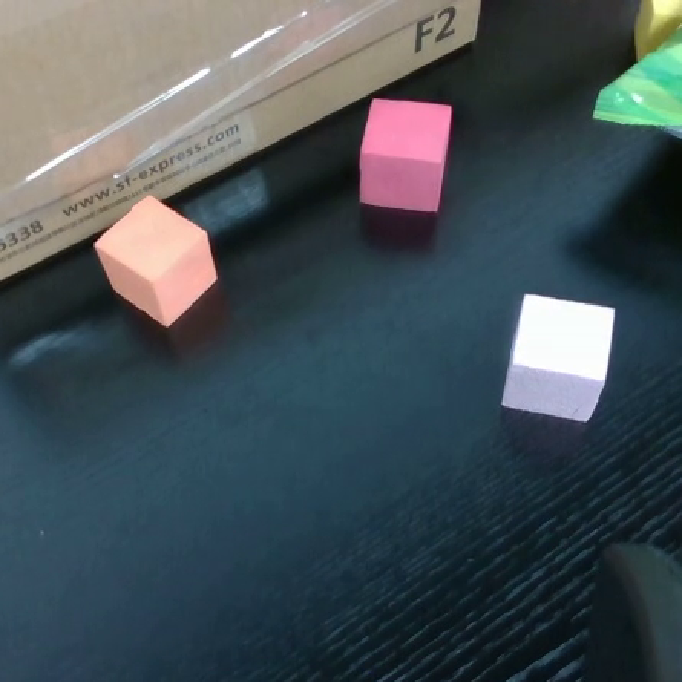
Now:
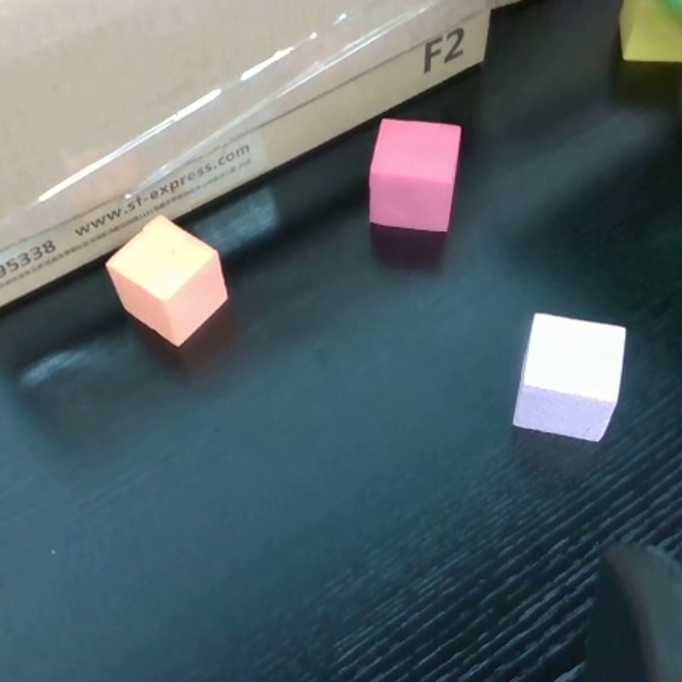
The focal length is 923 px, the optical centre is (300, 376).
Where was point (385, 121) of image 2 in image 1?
[375, 101]
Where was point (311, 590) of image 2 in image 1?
[300, 570]
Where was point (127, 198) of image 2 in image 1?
[116, 178]
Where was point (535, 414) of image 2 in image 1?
[524, 395]
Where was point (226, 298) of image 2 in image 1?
[215, 279]
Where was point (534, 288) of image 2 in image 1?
[525, 269]
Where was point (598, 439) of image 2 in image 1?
[586, 419]
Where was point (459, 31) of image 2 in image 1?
[450, 10]
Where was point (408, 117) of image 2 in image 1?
[398, 97]
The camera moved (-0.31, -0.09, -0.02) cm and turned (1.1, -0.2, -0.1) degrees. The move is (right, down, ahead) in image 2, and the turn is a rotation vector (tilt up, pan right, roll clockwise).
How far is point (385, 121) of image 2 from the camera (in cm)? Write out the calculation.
Same point in image 1: (375, 101)
Lens distortion: small
Corrected for the turn = (375, 101) rotated by (-1.1, 0.2, 0.1) degrees = (378, 120)
Shift in x = 378 − 385 = -7 px, too small to triangulate
Depth by eye ≈ 45.1 cm
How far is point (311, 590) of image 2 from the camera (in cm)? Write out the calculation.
Same point in image 1: (300, 570)
Lens distortion: small
Corrected for the turn = (300, 570) rotated by (-1.1, 0.2, 0.1) degrees = (303, 589)
Shift in x = 303 − 311 = -8 px, too small to triangulate
Depth by eye ≈ 36.7 cm
